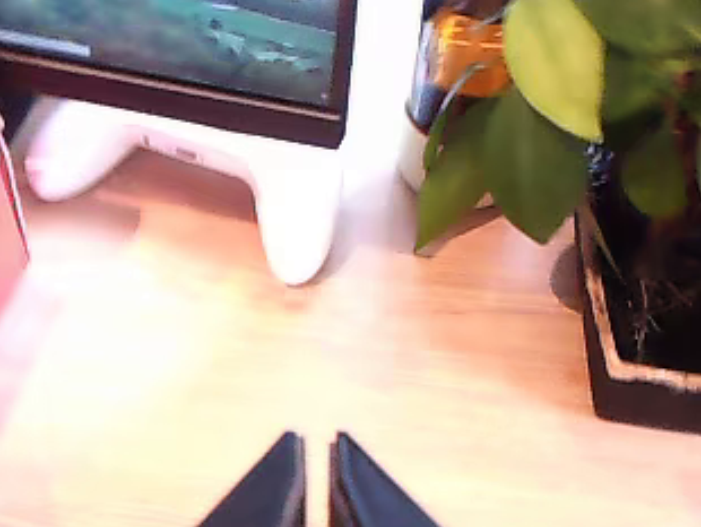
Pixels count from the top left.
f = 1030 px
Which is the more distant of the surface at (444, 114) and the surface at (331, 7)? -> the surface at (444, 114)
Which is the more distant of the surface at (451, 396) and the surface at (543, 202)? -> the surface at (451, 396)
Which is the more distant of the surface at (423, 421) and the surface at (152, 195)? -> the surface at (152, 195)
Has the surface at (184, 281) got more than 60 cm of space between it and the camera? (Y/N) -> N
Give an estimate of the distance between the surface at (451, 396) and the surface at (331, 7). (in cm) -> 18.5 cm
